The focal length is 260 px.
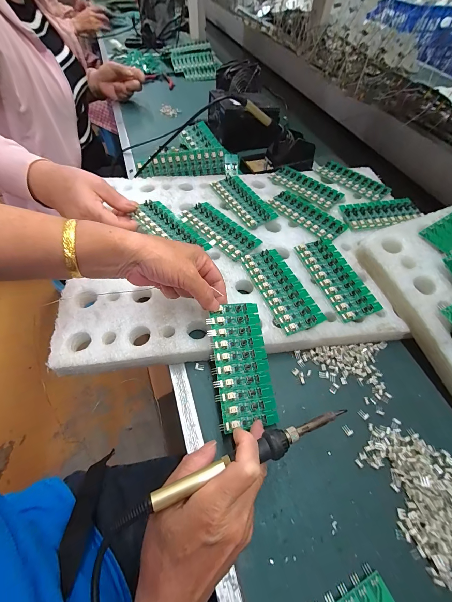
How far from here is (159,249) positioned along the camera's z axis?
25.3cm

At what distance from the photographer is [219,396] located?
0.275m

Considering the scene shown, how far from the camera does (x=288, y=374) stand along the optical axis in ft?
1.089

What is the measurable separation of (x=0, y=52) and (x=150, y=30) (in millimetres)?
890

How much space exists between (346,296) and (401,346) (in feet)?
0.340

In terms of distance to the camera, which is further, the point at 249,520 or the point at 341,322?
the point at 341,322

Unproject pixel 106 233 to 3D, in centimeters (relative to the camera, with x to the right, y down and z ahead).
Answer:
(-11.0, -6.2, 24.1)

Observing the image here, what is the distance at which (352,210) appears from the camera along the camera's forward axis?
45.3 cm

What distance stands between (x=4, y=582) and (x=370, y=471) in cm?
31.9

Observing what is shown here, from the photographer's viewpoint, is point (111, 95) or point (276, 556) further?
point (111, 95)

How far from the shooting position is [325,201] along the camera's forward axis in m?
0.475

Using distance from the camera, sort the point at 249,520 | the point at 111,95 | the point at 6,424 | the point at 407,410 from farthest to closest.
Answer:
the point at 6,424 > the point at 111,95 > the point at 407,410 > the point at 249,520

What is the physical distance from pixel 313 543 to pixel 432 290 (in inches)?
12.38

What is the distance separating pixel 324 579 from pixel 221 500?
0.463ft

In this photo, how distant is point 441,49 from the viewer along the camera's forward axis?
1660 mm

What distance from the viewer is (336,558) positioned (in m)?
0.236

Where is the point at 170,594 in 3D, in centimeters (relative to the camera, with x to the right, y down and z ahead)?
(-3.8, 20.0, 17.8)

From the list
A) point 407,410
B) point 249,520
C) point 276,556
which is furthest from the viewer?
point 407,410

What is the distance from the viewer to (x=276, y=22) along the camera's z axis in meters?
1.260

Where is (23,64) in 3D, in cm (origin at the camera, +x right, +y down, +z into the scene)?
(-40.7, -47.6, 52.5)

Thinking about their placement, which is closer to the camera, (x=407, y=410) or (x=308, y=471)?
(x=308, y=471)

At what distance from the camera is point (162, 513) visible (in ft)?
0.647

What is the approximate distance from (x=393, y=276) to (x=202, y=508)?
34.1 cm
